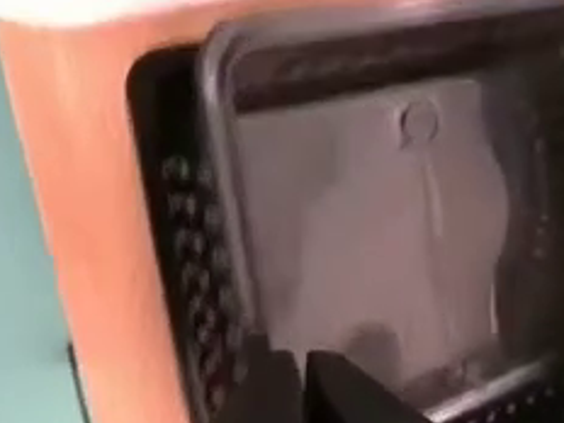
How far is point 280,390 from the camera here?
0.297 feet

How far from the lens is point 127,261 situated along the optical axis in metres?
0.20

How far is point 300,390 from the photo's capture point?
3.60 inches

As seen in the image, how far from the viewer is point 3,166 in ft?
1.07

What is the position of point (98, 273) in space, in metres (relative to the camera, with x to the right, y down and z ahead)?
(-0.048, 0.016, 0.202)

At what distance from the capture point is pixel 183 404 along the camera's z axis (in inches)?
8.27

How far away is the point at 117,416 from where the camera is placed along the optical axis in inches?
8.20

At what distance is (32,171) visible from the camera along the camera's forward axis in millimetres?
196

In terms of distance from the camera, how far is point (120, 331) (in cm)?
20.5

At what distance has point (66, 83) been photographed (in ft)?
0.63

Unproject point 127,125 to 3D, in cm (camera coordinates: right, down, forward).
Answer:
(-3.8, -2.1, 19.7)
